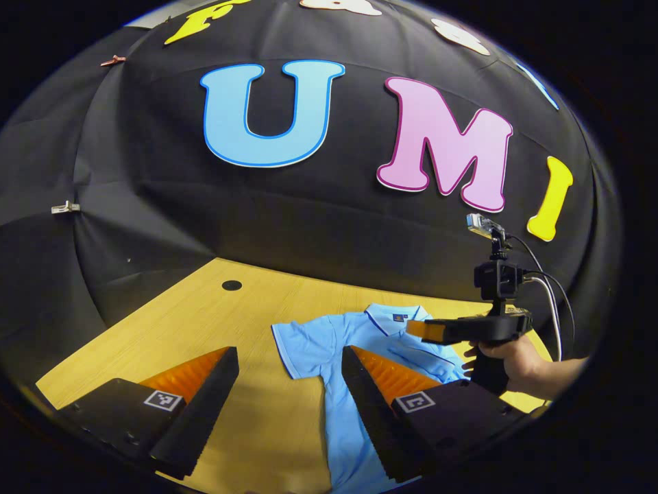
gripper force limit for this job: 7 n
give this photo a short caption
grippers over a blue polo shirt
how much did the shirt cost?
can't tell from the photo
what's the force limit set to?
7 n
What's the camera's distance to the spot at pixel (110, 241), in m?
roughly 0.40 metres
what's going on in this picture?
a fisheye view shows a gripper's two jaws over a light blue collared shirt on a wooden table, with a hand holding another gripper on the right and colorful letters on a black backdrop.
